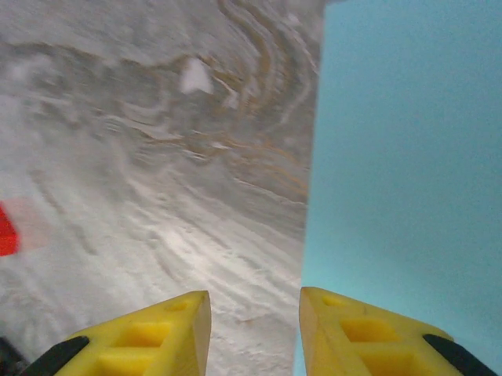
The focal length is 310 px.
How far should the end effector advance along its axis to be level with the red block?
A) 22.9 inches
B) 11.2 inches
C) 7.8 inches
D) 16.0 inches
C
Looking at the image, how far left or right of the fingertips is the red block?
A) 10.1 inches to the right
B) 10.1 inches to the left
B
